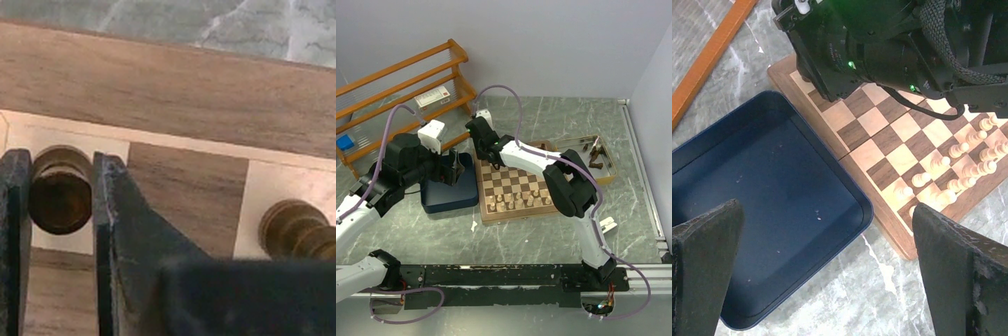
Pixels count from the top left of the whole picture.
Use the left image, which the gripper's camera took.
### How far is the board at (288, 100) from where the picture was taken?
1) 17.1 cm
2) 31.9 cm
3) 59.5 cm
1)

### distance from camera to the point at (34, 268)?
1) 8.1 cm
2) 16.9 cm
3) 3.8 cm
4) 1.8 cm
2)

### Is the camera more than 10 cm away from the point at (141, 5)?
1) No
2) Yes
2)

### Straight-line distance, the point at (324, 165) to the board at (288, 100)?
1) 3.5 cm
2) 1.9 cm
2)

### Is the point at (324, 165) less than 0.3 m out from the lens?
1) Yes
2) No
1)

